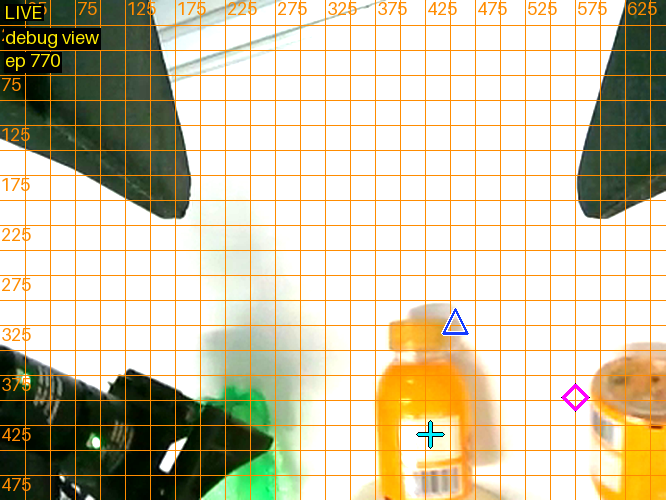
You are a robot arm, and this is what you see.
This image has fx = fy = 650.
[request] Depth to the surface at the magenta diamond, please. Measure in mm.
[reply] It's 411 mm away.
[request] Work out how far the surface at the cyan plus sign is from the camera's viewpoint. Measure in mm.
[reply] Estimated at 393 mm.
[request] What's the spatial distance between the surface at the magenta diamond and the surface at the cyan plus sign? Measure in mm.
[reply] approx 100 mm
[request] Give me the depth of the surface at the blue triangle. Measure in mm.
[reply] Roughly 435 mm.
